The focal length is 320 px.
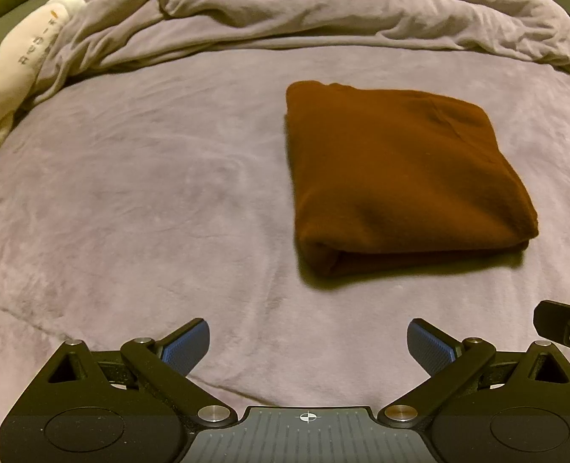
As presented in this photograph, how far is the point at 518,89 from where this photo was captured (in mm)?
422

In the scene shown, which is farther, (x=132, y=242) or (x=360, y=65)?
(x=360, y=65)

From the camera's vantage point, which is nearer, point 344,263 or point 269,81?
point 344,263

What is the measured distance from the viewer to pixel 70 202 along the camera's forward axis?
1.134 ft

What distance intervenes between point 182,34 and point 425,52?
19.84 inches

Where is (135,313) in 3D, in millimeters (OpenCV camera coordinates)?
(-134, 71, 250)

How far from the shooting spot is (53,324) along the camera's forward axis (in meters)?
0.248

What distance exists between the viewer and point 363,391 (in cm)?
19.8

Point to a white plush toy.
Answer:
(14,75)

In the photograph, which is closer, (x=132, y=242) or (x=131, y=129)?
(x=132, y=242)

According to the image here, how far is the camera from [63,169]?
0.390m

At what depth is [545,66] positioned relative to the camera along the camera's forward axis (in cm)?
49.1

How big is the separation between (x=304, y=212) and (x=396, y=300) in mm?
102

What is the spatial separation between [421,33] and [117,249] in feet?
2.165

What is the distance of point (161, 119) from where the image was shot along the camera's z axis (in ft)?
1.400

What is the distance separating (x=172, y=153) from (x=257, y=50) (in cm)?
31.2

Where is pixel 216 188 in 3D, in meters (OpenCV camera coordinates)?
(-0.074, -0.047, 0.331)

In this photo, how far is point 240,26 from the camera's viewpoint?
1.770 feet

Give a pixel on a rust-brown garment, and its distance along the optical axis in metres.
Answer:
(404, 177), 0.241 metres

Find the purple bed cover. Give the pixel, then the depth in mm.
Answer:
[145,202], 328 mm
